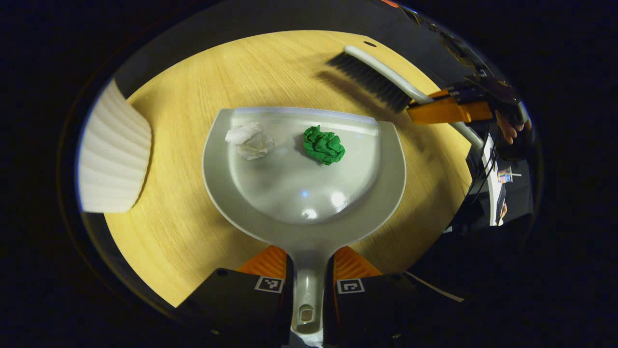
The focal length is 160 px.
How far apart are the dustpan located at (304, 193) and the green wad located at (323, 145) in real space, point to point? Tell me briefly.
About 0.059 meters.
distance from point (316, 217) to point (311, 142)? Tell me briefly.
Around 0.085 meters.
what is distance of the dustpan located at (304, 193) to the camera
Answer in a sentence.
The camera is 0.158 meters from the dustpan located at (304, 193).
